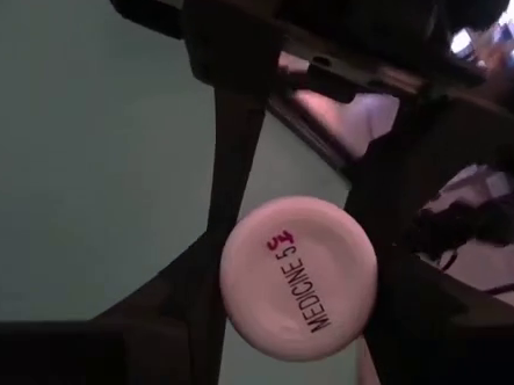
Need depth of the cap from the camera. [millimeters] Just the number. 79
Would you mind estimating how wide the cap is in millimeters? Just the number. 34
